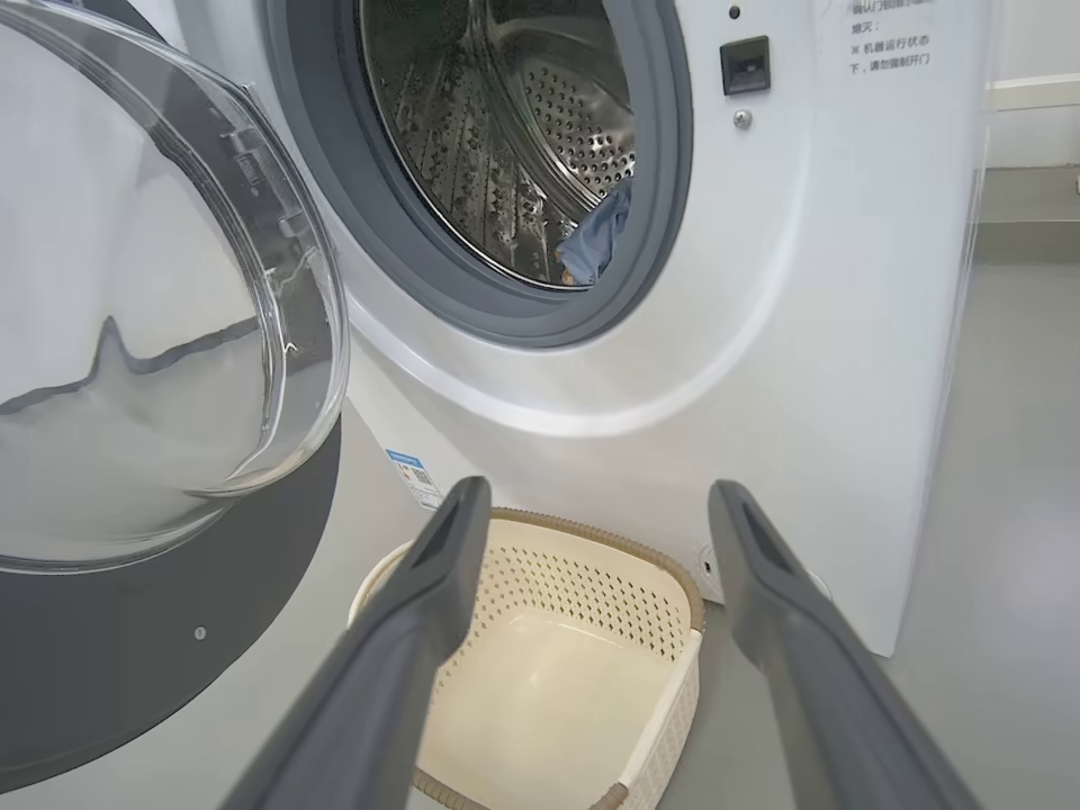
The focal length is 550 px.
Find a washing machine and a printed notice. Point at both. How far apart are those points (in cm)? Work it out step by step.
Washing machine: at (440, 142), depth ≈ 57.8 cm
Printed notice: at (890, 43), depth ≈ 20.4 cm
Offset in the image plane ≈ 30.4 cm
Depth offset = 57.8 - 20.4 = 37.4 cm
Straight-line distance = √(offset in the image plane² + depth offset²) = √(30.4² + 37.4²) = 48.2 cm
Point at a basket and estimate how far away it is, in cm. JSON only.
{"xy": [565, 687], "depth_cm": 50.9}
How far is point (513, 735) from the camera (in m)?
0.484
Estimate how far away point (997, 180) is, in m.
0.894
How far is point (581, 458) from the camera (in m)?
0.470
